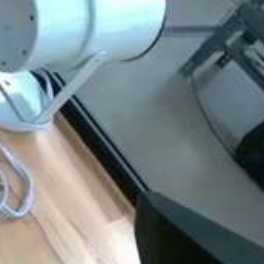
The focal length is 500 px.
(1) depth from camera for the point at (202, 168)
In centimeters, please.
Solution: It's 259.2 cm away.
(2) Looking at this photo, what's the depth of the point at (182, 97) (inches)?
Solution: Looks like 118.4 in.
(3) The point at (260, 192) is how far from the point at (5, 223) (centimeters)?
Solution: Just about 255.9 cm.
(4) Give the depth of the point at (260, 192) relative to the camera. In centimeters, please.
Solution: The camera is 282.9 cm from the point at (260, 192).
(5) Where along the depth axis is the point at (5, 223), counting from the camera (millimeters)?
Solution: 392 mm or so.
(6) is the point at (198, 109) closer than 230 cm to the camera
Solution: no
